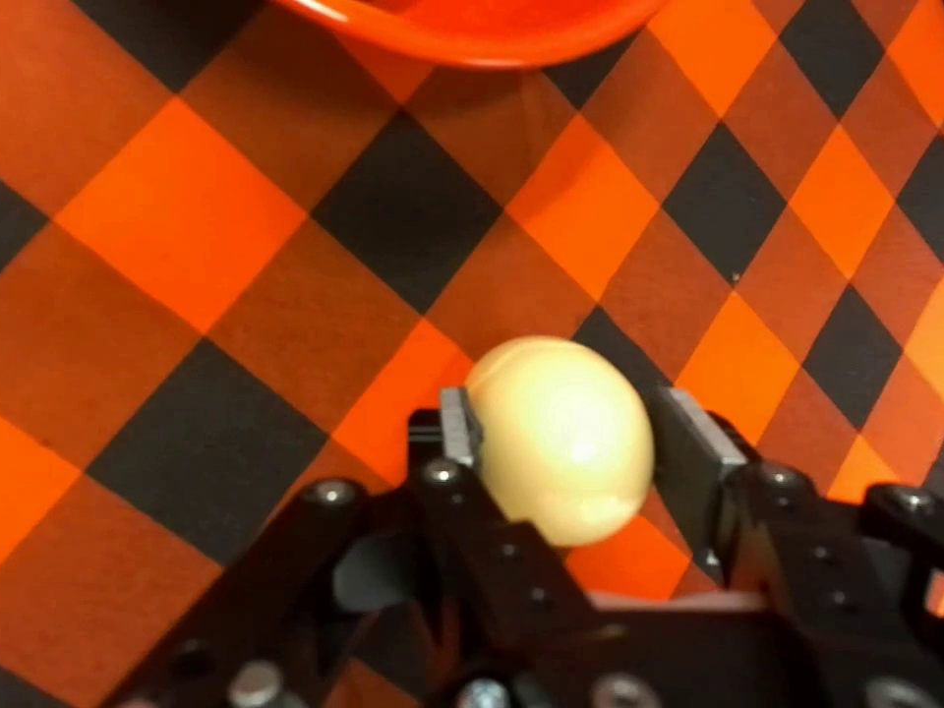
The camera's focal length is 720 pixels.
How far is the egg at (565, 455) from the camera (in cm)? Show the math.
True size: about 4.8 cm
Edges: (544, 336), (582, 545)
Size in the image = sqrt((582 - 544)^2 + (545 - 336)^2) = 212 px
Distance = focal length * true size / size in the image = 720 * 4.8 / 212 = 16.3 cm
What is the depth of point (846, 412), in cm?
26.1
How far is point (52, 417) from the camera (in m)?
0.156
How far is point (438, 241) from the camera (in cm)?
19.5
